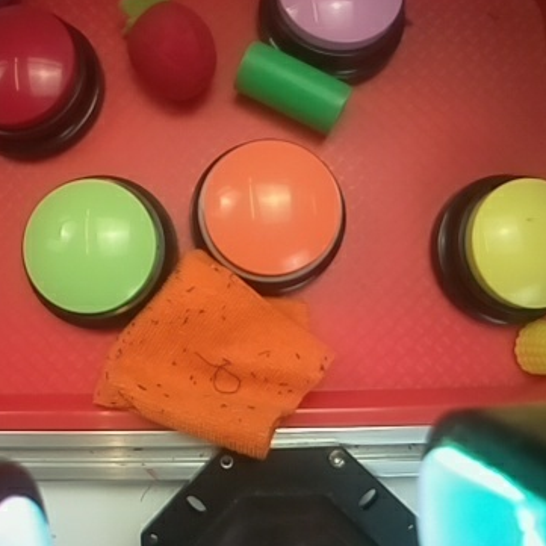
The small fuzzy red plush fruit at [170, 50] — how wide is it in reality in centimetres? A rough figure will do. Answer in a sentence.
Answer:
Width-wise, the small fuzzy red plush fruit at [170, 50] comes in at 5 cm.
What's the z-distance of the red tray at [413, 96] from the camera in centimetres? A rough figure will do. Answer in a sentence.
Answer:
The distance between the lens and the red tray at [413, 96] is 30 cm.
